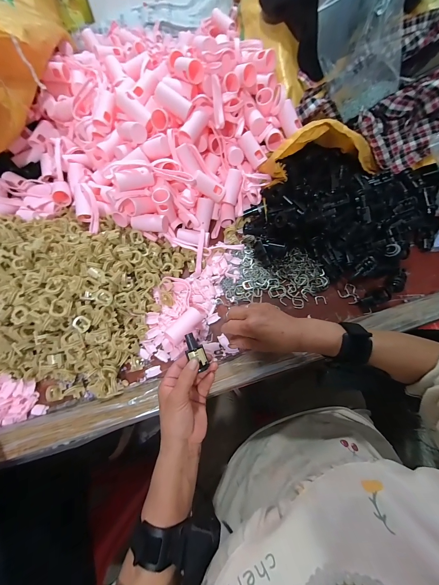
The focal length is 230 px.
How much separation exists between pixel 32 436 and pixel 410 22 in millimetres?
967

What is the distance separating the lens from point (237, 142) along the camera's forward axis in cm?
45.1

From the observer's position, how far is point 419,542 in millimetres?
167

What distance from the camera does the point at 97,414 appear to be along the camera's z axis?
1.103 ft

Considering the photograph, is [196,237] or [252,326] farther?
[196,237]

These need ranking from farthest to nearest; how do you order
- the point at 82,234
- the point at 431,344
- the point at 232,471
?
1. the point at 82,234
2. the point at 232,471
3. the point at 431,344

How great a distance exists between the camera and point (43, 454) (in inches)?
12.90

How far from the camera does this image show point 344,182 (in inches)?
18.03

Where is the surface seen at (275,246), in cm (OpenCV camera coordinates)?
(10.5, -8.6, 43.3)

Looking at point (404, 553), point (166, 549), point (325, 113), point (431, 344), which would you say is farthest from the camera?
point (325, 113)

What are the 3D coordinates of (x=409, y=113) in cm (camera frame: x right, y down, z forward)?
(38.0, -36.0, 46.6)

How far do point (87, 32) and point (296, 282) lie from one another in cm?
81.5

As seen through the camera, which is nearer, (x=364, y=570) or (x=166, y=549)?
(x=364, y=570)

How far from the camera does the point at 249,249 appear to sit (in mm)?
471

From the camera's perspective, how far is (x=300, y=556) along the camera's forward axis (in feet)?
0.63

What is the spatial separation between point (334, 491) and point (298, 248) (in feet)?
1.20

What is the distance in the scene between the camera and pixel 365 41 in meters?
0.42

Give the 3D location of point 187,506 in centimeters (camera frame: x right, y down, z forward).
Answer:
(-3.7, 24.7, 26.8)

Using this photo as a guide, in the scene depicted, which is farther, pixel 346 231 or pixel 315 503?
pixel 346 231

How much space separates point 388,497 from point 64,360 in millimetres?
418

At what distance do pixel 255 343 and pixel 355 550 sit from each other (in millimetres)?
206

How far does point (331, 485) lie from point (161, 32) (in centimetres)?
114.7

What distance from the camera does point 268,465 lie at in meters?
0.32
